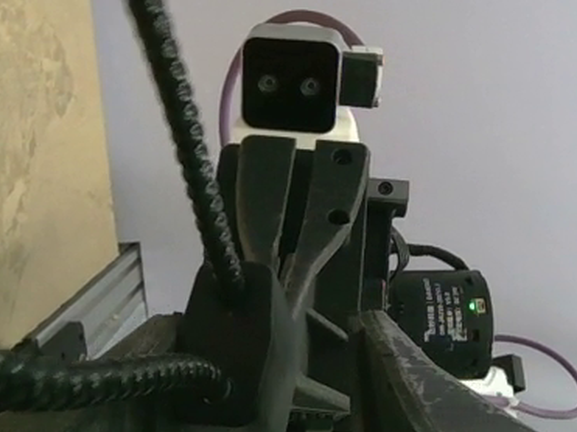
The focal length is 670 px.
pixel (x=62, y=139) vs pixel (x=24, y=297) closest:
pixel (x=24, y=297)
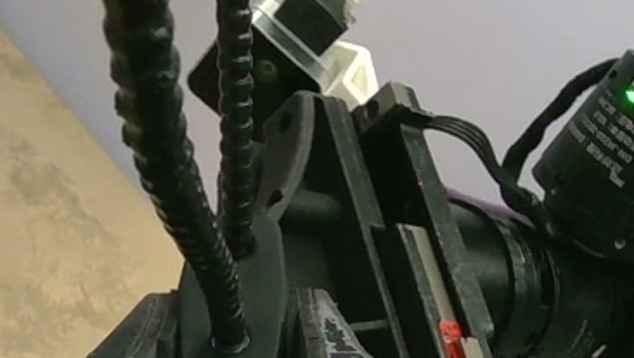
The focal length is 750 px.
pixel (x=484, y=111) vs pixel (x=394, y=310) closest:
pixel (x=394, y=310)
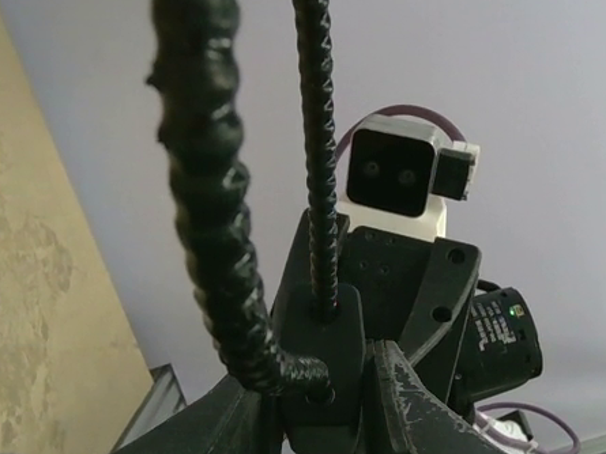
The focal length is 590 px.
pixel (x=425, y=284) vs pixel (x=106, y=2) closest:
pixel (x=425, y=284)
